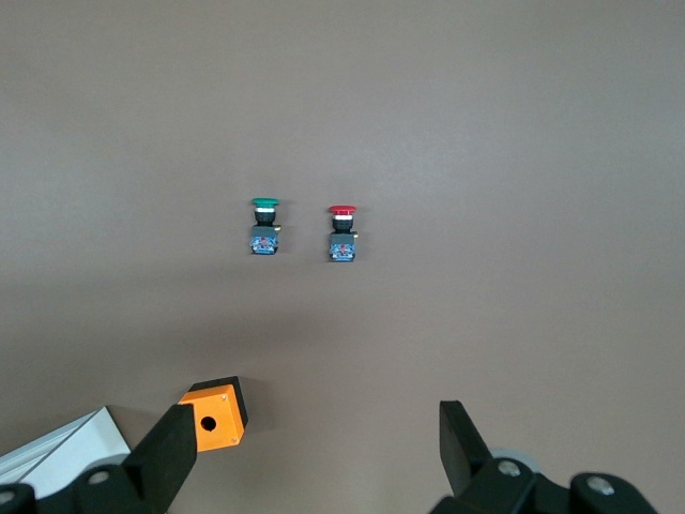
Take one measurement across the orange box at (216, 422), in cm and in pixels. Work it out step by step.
Actual size: about 9.8 cm
Endpoints: (206, 381), (222, 447)
Apparent size = sqrt((222 - 206)^2 + (447 - 381)^2) = 68 px
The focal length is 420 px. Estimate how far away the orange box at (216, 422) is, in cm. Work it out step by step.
Distance from the camera = focal length * actual size / apparent size = 420 * 9.8 / 68 = 60.5 cm
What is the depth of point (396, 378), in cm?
64.1
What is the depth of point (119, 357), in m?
0.630
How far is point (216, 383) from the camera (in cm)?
62.5
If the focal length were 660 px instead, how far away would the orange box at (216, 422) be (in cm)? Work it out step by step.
Distance from the camera = focal length * actual size / apparent size = 660 * 9.8 / 68 = 95.1 cm
